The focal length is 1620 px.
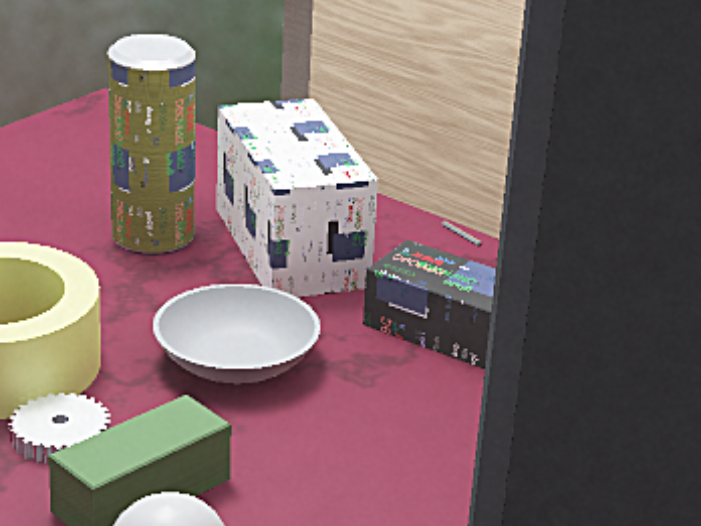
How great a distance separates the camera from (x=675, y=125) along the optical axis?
43.1cm

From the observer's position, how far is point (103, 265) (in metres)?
1.04

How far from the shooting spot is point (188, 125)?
102.5 centimetres

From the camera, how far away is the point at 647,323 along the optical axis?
1.512 ft

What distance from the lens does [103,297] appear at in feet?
3.31

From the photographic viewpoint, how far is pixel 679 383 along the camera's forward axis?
47.2 centimetres

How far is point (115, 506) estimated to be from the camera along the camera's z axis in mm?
797
